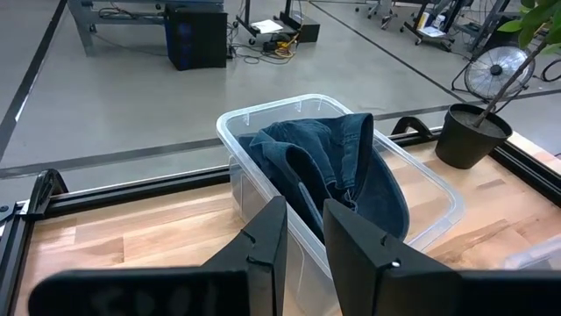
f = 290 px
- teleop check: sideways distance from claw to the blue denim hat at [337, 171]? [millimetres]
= 58 to the right
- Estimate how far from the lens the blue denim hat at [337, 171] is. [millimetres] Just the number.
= 356
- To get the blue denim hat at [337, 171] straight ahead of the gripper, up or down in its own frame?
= down
